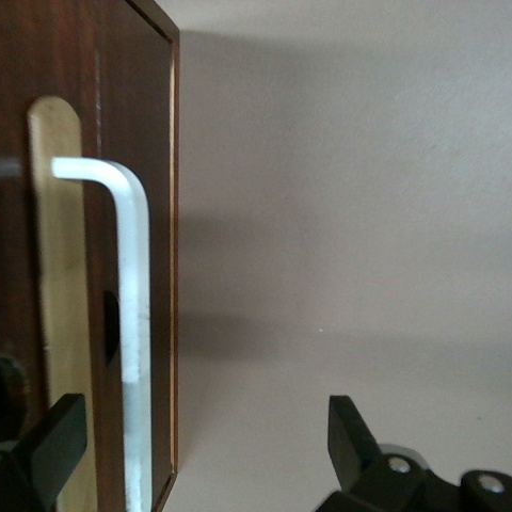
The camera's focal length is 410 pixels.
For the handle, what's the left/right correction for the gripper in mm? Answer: 29 left
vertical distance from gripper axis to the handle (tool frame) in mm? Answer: 91 up
